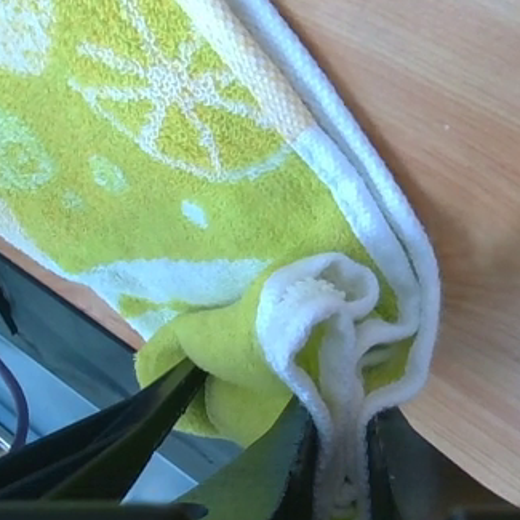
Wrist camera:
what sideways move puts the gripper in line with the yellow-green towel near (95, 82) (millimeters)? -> left by 51
